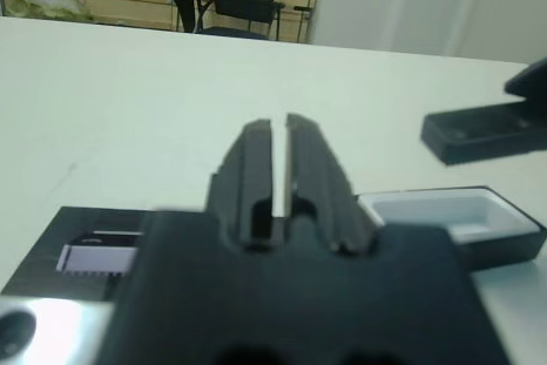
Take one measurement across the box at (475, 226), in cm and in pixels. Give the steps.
True size ≈ 8.2 cm
Edges: (402, 191), (535, 256)
Size in the image = √((535 − 402)² + (256 − 191)²) = 148 px
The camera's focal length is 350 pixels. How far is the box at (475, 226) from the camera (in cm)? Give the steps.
Distance from the camera = focal length × true size ÷ size in the image = 350 × 8.2 ÷ 148 = 19.4 cm
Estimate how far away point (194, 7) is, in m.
2.047
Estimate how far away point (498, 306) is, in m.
0.167
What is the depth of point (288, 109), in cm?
35.7
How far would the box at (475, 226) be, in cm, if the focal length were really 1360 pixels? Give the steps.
Distance from the camera = focal length × true size ÷ size in the image = 1360 × 8.2 ÷ 148 = 75.4 cm
